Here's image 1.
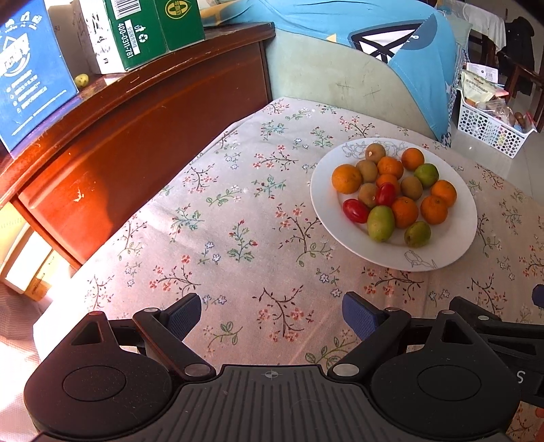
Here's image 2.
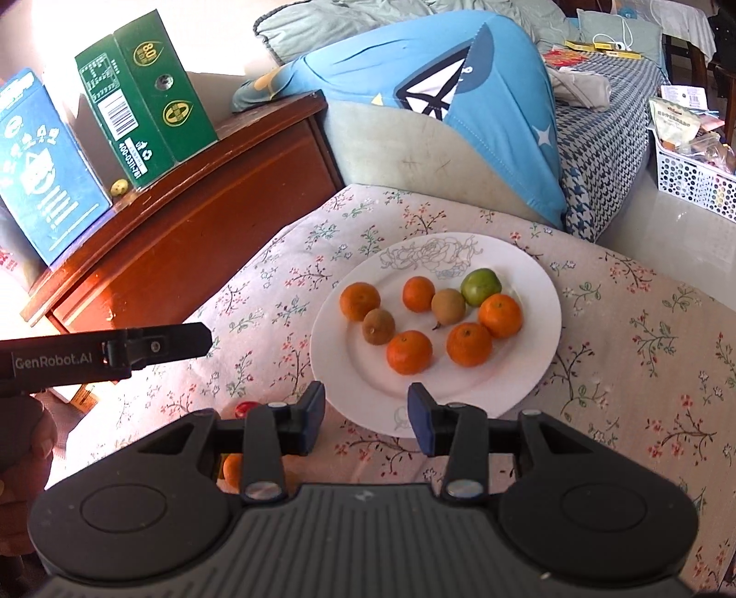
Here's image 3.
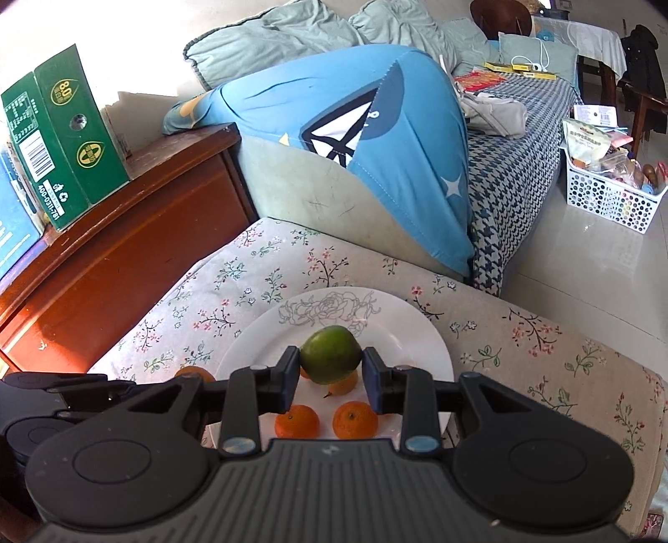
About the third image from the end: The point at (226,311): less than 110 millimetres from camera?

no

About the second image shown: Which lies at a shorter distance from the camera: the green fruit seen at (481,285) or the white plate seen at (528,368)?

The white plate is closest.

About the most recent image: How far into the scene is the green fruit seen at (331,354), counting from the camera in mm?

Around 134 millimetres.

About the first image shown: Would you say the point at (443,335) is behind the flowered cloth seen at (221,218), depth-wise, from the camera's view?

no

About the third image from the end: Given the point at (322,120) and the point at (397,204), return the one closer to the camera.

The point at (397,204) sits closer.

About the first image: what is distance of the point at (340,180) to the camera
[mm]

The depth is 262 millimetres.

